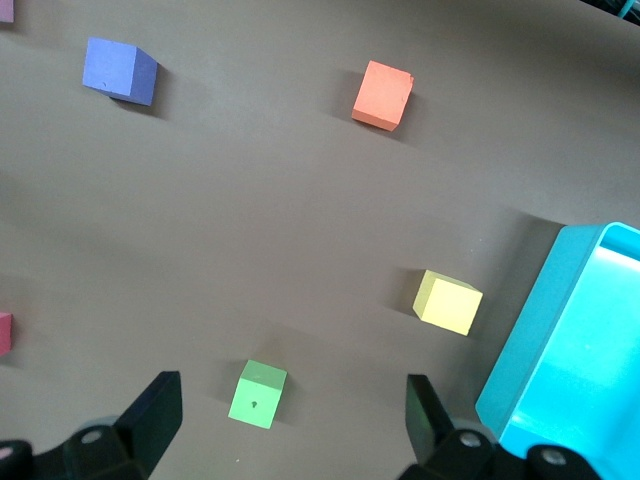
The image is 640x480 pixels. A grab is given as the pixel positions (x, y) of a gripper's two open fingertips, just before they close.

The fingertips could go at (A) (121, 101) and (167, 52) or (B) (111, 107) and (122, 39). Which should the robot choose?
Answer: B

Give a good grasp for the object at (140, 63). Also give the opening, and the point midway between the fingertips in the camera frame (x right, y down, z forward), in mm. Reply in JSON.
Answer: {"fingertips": [[116, 107], [130, 40]], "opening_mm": 89, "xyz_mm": [-265, -222, 511]}

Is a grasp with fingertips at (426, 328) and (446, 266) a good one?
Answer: Yes

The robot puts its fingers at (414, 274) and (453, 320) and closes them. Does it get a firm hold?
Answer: No

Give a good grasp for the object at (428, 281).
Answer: [[429, 325], [469, 278]]

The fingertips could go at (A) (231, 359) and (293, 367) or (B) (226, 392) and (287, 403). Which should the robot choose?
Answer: B

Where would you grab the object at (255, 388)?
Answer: [[232, 384], [285, 400]]

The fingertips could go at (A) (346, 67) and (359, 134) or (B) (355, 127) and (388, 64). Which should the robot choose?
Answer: B

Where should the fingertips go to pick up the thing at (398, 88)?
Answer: [[352, 89], [410, 109]]

